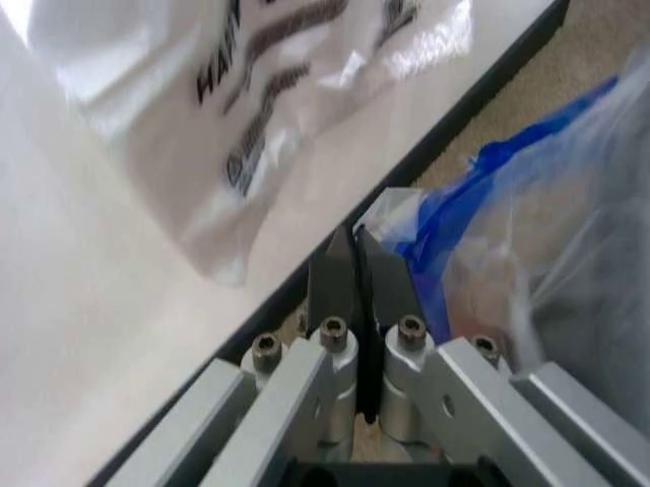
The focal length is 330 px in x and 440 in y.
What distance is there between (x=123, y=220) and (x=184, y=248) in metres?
0.073

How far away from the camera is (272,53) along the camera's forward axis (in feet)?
0.852

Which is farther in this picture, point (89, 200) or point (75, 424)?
point (75, 424)

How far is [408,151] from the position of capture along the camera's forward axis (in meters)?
0.480

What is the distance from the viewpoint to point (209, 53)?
0.201 meters

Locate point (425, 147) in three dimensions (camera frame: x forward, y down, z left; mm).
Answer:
(495, -111, -153)

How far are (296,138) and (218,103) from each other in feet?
0.339

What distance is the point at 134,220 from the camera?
10.48 inches

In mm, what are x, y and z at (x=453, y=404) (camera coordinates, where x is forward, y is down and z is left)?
(74, 27, -29)

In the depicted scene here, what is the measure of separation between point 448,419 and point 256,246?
1.028 ft

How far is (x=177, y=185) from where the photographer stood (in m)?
0.211

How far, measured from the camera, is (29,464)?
0.319 meters

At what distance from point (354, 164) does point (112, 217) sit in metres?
0.265

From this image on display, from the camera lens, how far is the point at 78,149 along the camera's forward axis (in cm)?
21.9

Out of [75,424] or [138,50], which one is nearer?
[138,50]

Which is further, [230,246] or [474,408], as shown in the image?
[230,246]

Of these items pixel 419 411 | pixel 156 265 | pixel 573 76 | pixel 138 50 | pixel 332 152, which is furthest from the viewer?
pixel 573 76

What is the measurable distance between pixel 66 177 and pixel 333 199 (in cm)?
27.3

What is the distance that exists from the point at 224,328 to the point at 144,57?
0.281 meters

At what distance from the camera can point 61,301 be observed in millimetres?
260

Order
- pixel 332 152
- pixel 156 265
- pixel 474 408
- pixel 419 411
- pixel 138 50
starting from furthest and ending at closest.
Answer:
1. pixel 332 152
2. pixel 156 265
3. pixel 138 50
4. pixel 419 411
5. pixel 474 408

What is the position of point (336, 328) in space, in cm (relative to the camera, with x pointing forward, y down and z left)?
(9.2, 1.7, -0.4)

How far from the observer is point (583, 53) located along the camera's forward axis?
0.556 meters
